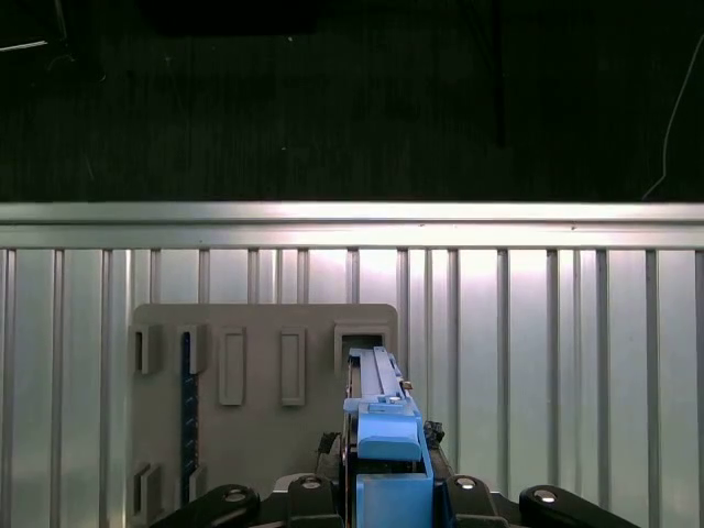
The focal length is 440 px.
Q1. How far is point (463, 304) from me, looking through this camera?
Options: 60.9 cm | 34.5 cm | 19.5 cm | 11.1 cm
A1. 34.5 cm

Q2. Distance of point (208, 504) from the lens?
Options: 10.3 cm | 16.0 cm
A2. 10.3 cm

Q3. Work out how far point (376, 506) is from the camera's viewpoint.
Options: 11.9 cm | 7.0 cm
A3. 11.9 cm

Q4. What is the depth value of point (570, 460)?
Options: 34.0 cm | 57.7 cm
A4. 34.0 cm

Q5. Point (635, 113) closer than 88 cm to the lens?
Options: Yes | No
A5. No

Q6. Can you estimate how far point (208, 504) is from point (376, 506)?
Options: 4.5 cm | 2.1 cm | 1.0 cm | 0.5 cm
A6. 4.5 cm

